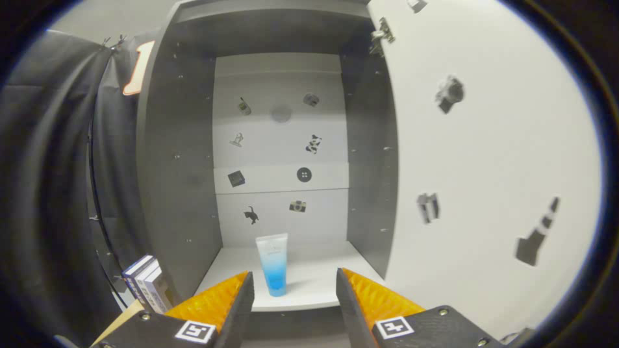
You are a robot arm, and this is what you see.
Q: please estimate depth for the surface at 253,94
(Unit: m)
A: Close to 0.526 m.
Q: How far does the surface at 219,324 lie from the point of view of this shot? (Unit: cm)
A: It's about 6.6 cm away.
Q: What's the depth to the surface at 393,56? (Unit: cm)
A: Close to 26.5 cm.
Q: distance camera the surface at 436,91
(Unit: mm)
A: The depth is 198 mm.
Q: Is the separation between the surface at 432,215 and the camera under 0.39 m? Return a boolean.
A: True
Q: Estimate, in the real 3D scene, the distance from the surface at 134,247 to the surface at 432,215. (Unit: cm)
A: Around 97.1 cm.
